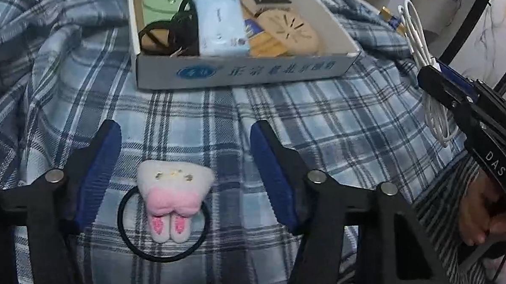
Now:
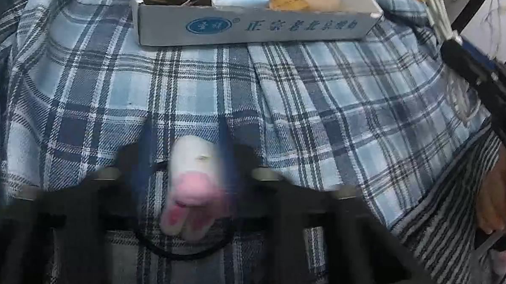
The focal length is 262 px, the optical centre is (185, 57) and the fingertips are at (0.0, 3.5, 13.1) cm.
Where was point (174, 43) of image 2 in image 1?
[167, 87]
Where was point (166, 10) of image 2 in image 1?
[159, 60]
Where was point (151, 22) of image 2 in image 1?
[147, 70]
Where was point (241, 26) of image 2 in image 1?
[225, 72]
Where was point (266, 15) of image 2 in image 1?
[247, 62]
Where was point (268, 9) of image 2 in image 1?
[248, 57]
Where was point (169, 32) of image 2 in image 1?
[162, 78]
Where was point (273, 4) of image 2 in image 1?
[254, 52]
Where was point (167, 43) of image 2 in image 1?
[160, 87]
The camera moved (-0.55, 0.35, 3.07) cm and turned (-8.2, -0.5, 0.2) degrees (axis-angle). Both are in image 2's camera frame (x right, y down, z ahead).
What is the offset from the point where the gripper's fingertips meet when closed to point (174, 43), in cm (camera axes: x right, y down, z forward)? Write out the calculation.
Same point in image 1: (167, 87)
Lens distortion: small
Corrected for the turn = (167, 87) rotated by (8.2, 0.5, -0.2) degrees = (169, 49)
Disparity in y = 49 - 43 = 6 px, too small to triangulate
Estimated depth ≈ 18.2 cm
Right of the camera = (x - centre x) · depth / focal length = (174 - 185) · 18.2 / 262 = -0.8 cm
Down from the camera = (y - centre y) · depth / focal length = (43 - 57) · 18.2 / 262 = -1.0 cm
From the fingertips = (right, down, depth) - fingertips = (-0.8, -1.0, 18.2) - (0.0, 3.5, 13.1) = (-0.8, -4.5, 5.1) cm
Between the fingers? no
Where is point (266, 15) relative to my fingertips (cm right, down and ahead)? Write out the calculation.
Same point in image 1: (247, 62)
Lens distortion: too large to triangulate
Estimated depth ≈ 17.2 cm
Right of the camera ≈ 5.6 cm
Down from the camera ≈ -2.9 cm
From the fingertips = (right, down, depth) - fingertips = (5.6, -2.9, 17.2) - (0.0, 3.5, 13.1) = (5.6, -6.4, 4.1) cm
Between the fingers? no
